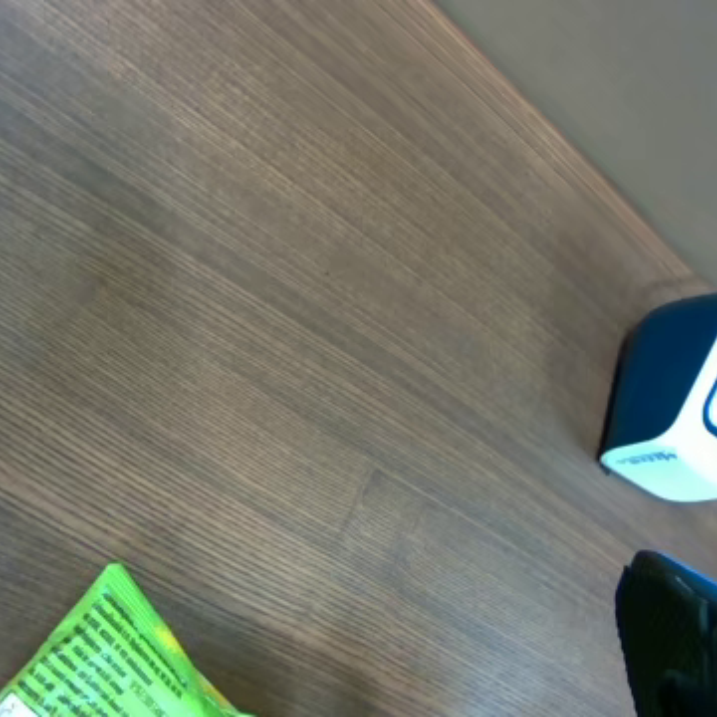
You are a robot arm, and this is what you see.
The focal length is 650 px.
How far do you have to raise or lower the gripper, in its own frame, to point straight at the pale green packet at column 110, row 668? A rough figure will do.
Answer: Down 13cm.
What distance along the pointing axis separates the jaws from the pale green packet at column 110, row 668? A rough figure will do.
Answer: 9cm.
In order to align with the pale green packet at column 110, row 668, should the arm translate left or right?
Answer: Left.
